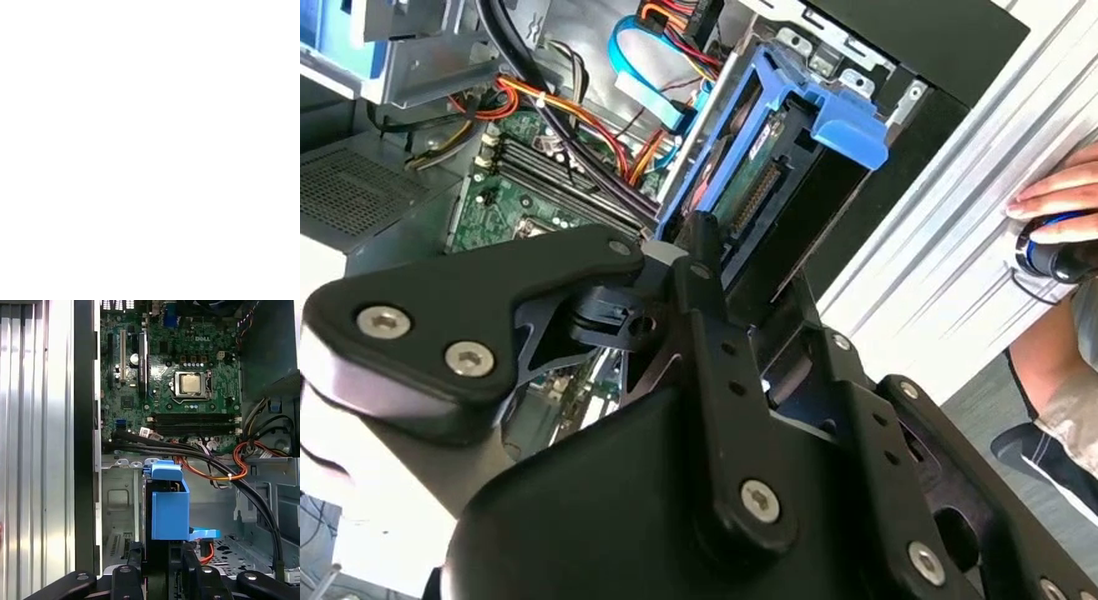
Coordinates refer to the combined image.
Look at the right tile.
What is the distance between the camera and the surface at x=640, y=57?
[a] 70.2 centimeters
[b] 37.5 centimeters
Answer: b
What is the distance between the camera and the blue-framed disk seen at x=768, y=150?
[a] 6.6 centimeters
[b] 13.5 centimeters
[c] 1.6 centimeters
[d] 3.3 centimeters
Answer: b
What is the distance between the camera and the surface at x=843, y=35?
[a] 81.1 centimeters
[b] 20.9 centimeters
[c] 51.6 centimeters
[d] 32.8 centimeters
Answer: b
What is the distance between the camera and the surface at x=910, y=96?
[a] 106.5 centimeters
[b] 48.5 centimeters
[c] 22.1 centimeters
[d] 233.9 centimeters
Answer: c
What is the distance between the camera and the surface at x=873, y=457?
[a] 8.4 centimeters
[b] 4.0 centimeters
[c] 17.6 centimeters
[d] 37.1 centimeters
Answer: a
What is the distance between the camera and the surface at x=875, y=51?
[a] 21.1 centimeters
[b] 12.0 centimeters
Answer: a
